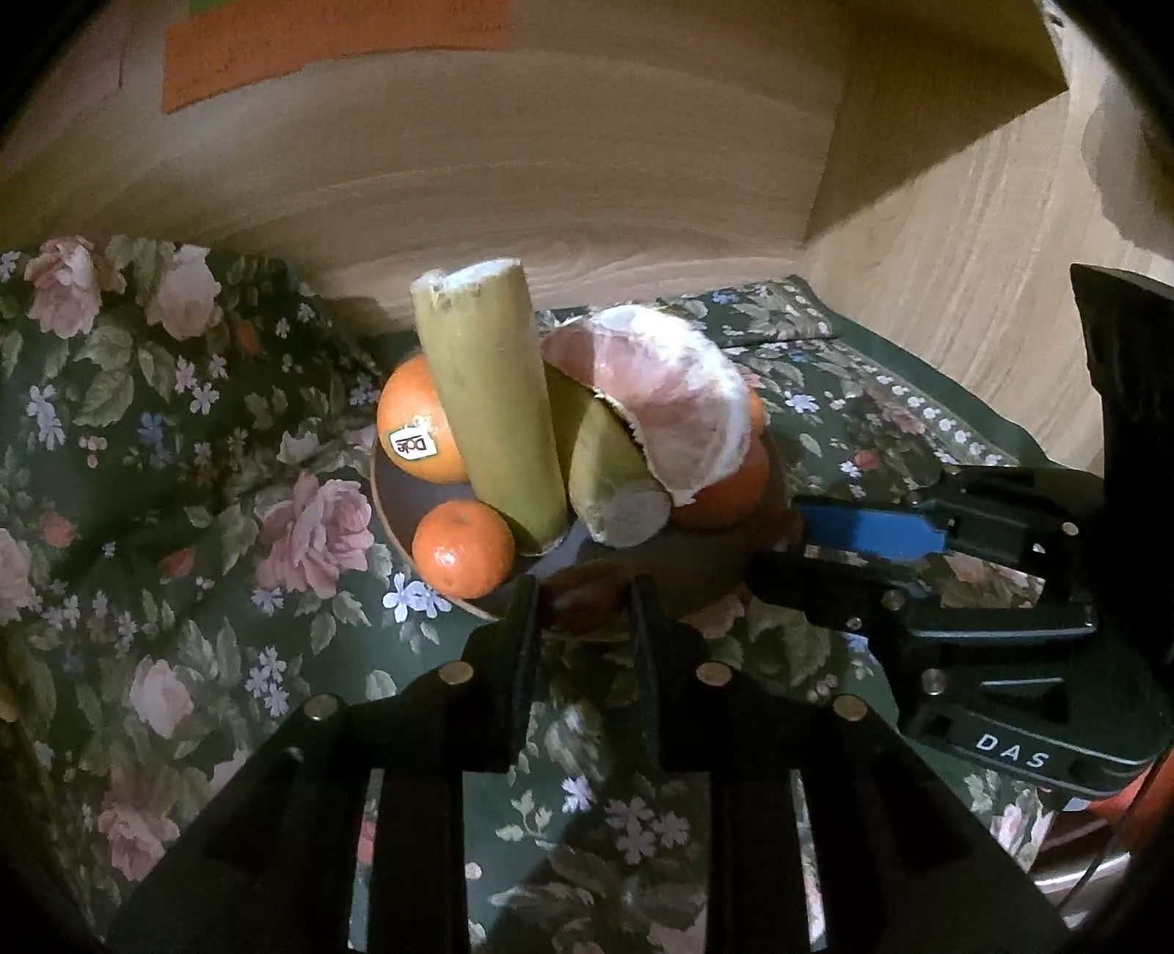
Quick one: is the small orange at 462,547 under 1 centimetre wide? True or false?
false
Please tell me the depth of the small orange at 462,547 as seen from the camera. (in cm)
approx. 12.8 centimetres
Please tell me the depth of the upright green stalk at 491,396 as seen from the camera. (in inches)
approx. 4.4 inches
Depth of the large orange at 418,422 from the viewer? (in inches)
approx. 6.1 inches
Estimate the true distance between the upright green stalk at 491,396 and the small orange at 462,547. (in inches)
approx. 1.8 inches
